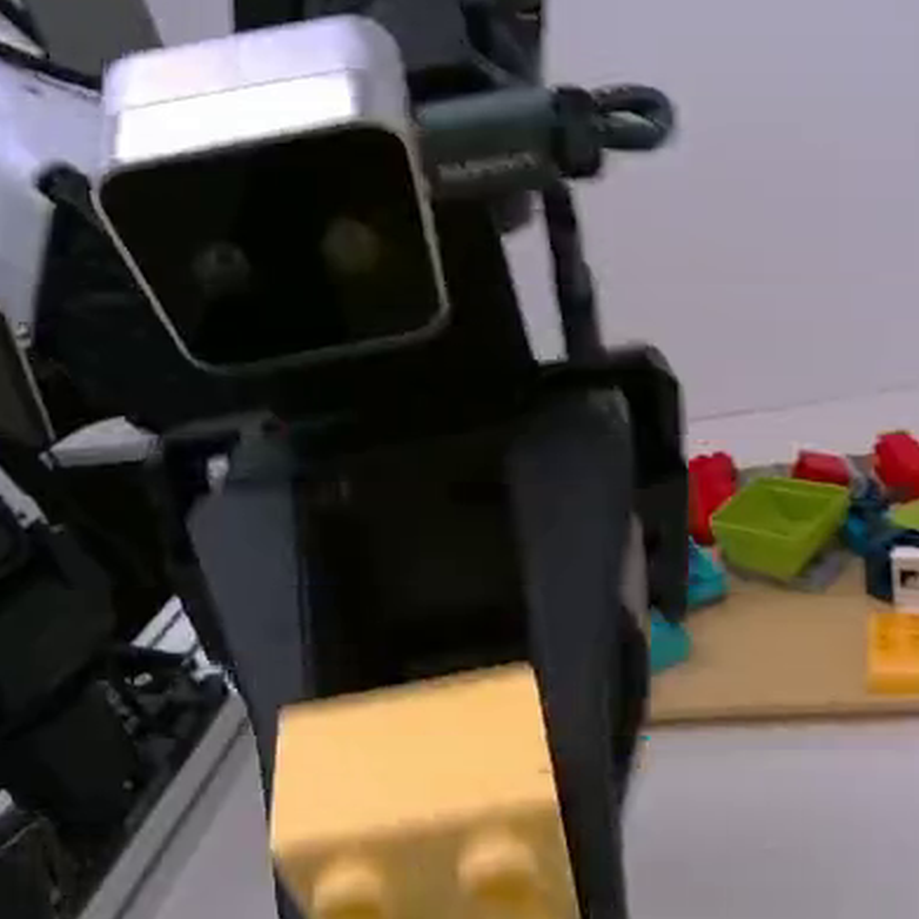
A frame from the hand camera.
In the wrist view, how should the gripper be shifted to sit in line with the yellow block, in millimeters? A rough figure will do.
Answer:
left: 9 mm, up: 1 mm
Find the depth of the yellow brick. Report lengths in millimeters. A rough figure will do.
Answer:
approximately 461 mm
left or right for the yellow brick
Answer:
right
